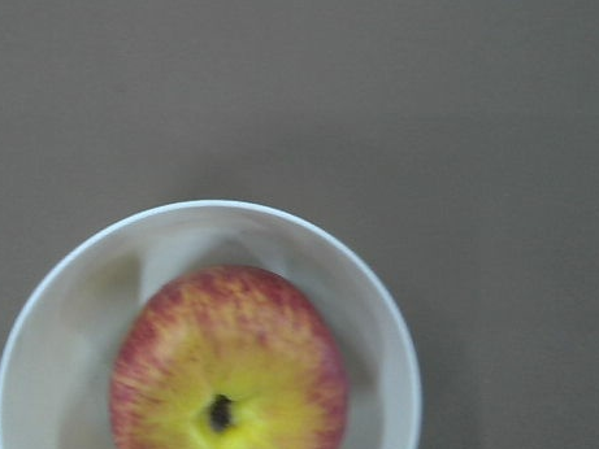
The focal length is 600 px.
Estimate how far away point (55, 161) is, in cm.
22.1
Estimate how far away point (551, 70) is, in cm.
22.5
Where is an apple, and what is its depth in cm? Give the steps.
Pixel: (229, 367)
Edge pixels: (116, 360), (342, 360)
Apparent span = 342 - 116 = 226 px
True span ≈ 7.0 cm
Depth = focal length * true span / apparent span = 600 * 7.0 / 226 = 18.6 cm
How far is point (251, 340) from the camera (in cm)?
17.8
